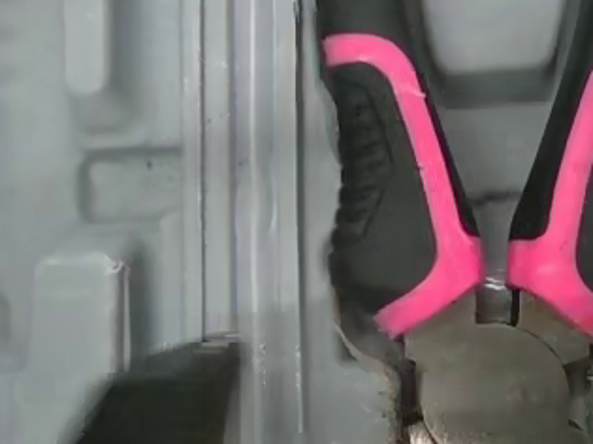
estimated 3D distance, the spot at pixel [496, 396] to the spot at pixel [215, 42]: 7.9cm
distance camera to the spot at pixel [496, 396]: 10.0cm
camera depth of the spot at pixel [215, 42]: 13.7cm
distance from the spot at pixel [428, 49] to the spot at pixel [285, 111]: 2.8cm
